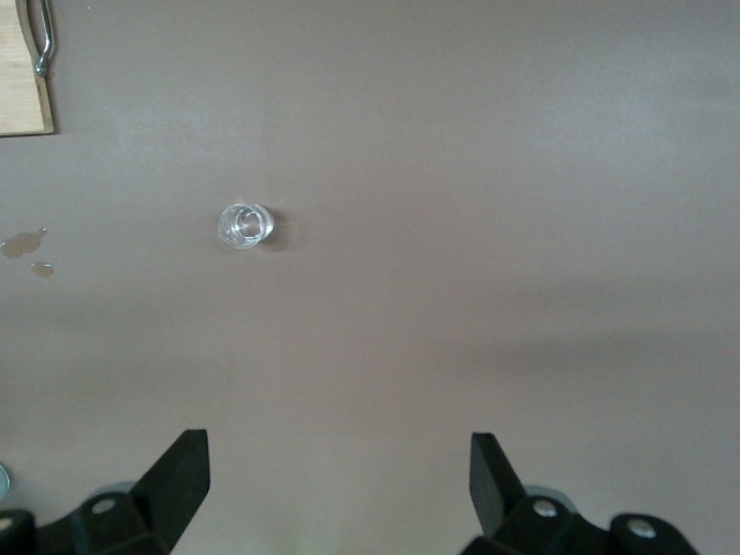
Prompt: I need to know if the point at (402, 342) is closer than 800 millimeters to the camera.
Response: yes

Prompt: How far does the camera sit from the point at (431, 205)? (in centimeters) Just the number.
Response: 53.2

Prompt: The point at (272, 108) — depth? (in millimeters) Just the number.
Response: 512

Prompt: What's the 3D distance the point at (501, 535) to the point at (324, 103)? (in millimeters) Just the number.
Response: 495

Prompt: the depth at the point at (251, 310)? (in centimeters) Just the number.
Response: 56.1

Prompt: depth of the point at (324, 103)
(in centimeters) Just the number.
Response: 51.1

